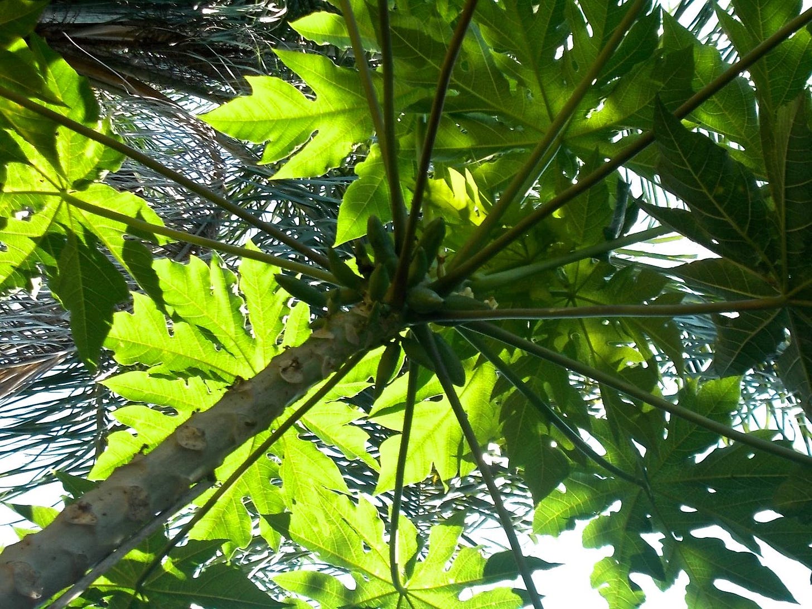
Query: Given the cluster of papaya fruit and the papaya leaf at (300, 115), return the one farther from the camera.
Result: papaya leaf
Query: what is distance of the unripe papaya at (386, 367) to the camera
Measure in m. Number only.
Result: 1.71
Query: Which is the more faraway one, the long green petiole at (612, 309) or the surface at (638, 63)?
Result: surface at (638, 63)
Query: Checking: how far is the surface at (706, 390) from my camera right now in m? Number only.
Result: 1.94
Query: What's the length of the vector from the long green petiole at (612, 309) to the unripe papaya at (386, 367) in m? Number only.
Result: 0.39
